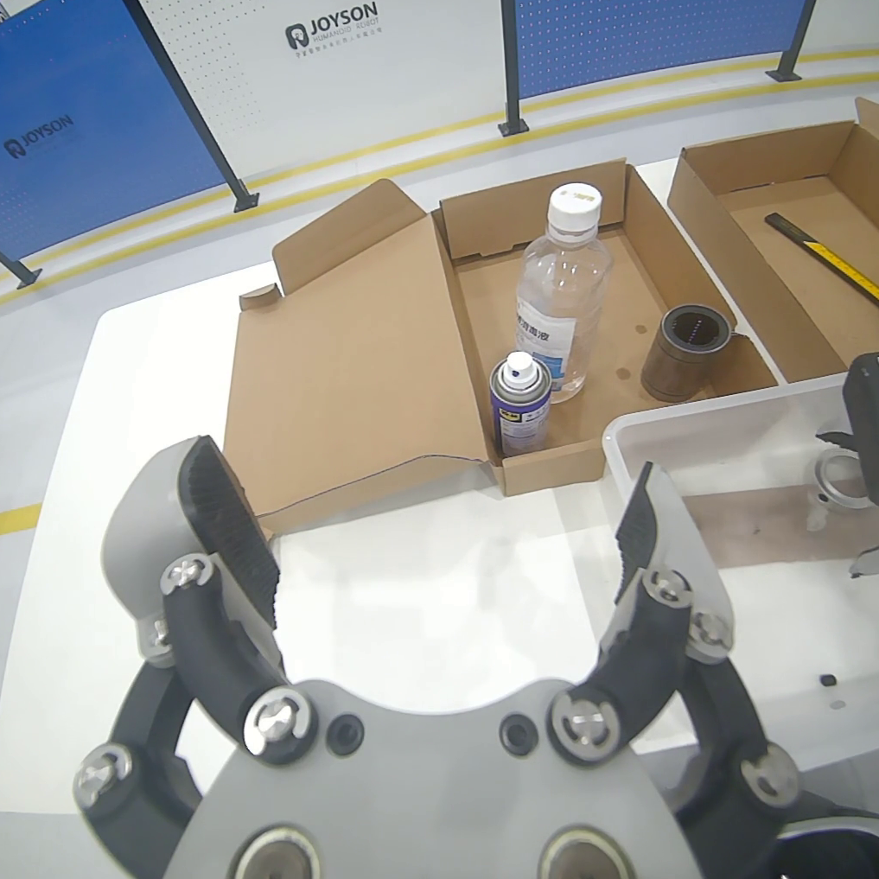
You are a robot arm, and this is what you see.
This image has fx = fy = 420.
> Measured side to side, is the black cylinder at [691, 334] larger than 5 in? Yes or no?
No
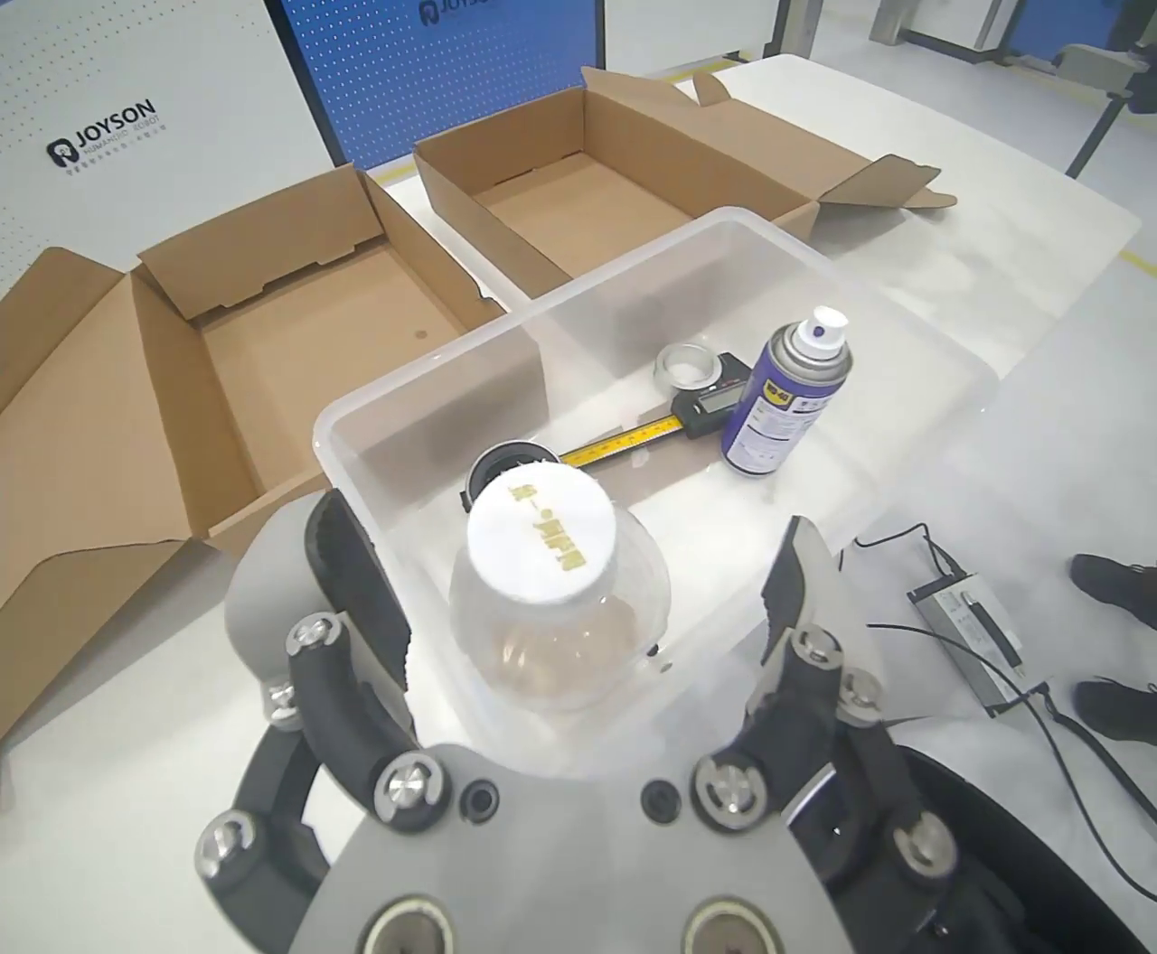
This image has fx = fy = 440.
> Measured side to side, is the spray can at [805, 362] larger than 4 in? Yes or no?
No
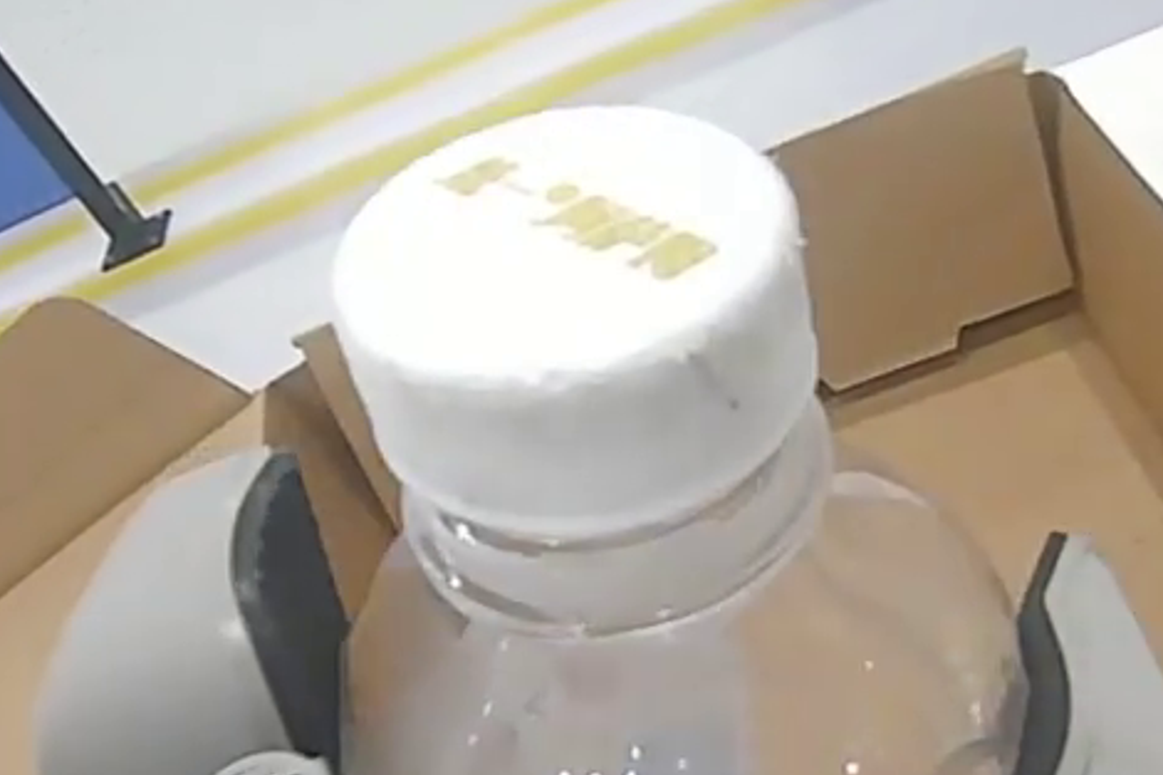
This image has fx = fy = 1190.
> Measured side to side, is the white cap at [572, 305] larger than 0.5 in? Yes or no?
Yes
